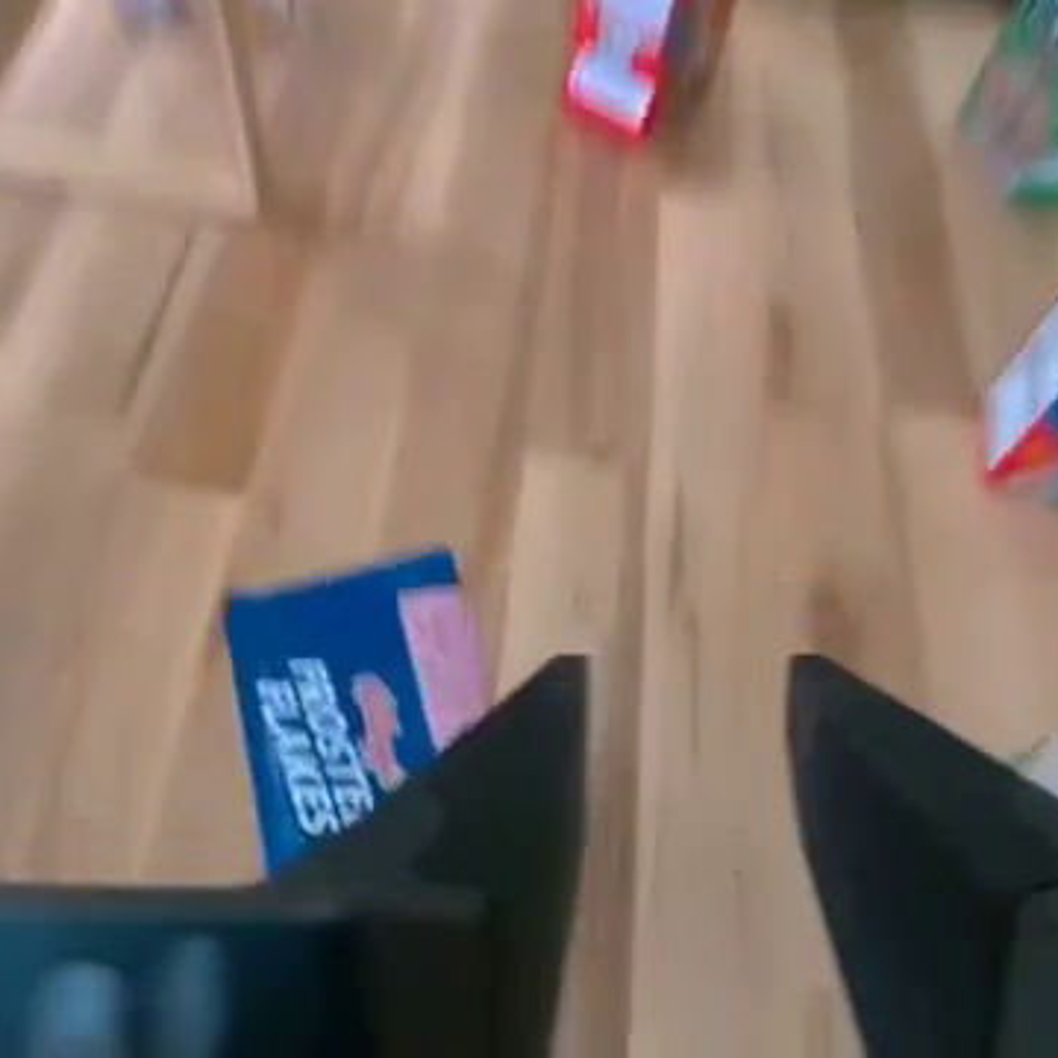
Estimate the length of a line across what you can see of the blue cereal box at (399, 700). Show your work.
True size ≈ 4.0 cm
Endpoints: (245, 734), (484, 683)
Apparent size = sqrt((484 - 245)^2 + (734 - 683)^2) = 244 px
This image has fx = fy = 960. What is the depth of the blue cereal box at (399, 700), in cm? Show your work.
Depth = focal length * true size / apparent size = 960 * 4.0 / 244 = 15.7 cm
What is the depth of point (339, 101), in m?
0.406
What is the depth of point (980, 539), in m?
0.351
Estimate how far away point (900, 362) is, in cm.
38.6
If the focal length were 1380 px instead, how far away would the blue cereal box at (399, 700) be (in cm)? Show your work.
Depth = focal length * true size / apparent size = 1380 * 4.0 / 244 = 22.6 cm
